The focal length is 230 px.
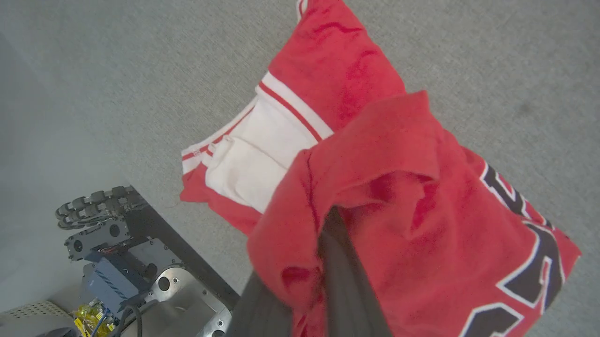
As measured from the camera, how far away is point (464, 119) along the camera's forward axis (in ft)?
0.457

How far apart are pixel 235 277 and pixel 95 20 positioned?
0.834 ft

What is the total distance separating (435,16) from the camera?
0.141 metres

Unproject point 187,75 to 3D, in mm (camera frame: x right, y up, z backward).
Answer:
(-87, 71, -175)

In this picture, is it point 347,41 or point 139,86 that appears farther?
point 139,86

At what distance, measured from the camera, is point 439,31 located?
0.463 ft

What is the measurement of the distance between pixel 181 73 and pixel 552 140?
25.4 cm

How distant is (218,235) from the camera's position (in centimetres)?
18.5

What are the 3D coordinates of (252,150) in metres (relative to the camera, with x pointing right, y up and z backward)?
(-0.034, 0.012, -0.164)

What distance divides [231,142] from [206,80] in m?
0.051

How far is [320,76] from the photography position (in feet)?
0.479

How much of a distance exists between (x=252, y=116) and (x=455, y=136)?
133 millimetres

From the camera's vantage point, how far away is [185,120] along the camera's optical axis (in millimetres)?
179

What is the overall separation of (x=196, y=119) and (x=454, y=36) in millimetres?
185

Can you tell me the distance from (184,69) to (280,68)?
80 mm

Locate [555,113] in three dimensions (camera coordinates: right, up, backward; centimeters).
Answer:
(15.4, 3.2, -13.2)

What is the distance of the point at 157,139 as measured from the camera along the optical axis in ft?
0.617

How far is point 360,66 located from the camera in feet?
0.468

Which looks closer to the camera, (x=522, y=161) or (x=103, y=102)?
(x=522, y=161)

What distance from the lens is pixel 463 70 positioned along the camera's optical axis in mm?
139

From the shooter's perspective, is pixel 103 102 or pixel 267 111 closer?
pixel 267 111
